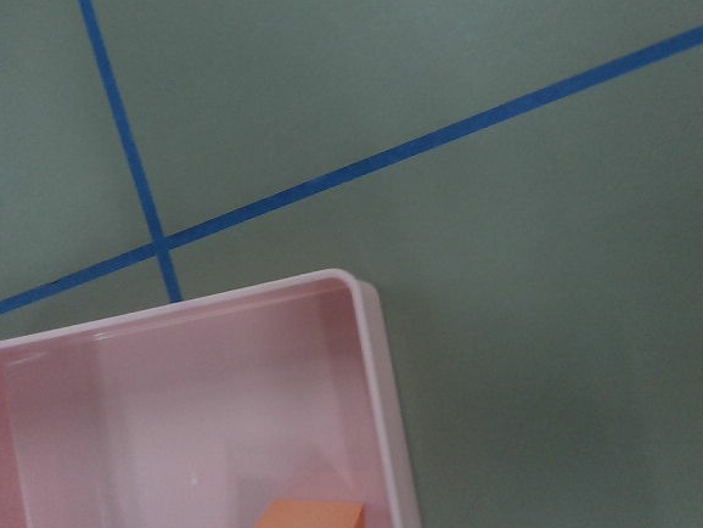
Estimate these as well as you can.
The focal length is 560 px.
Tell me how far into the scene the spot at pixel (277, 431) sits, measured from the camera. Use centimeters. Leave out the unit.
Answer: 37.1
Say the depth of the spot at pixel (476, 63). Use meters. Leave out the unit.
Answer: 0.356
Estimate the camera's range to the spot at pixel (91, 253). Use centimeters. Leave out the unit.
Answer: 42.3
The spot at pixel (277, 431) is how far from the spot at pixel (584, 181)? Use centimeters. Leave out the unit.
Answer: 25.0
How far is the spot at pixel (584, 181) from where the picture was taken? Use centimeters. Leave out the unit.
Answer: 34.2
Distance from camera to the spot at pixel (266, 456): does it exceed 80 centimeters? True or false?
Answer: false
